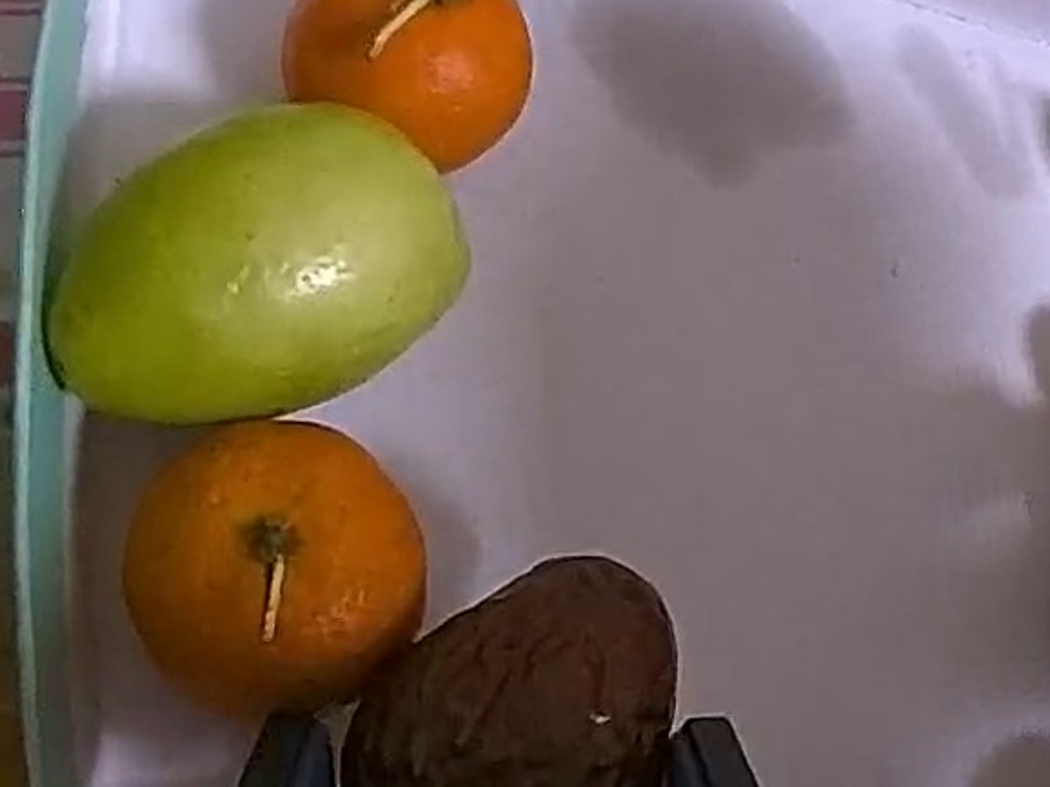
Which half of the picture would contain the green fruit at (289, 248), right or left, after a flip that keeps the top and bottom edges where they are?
right
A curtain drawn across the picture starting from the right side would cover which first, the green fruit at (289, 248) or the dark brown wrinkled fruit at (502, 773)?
the dark brown wrinkled fruit
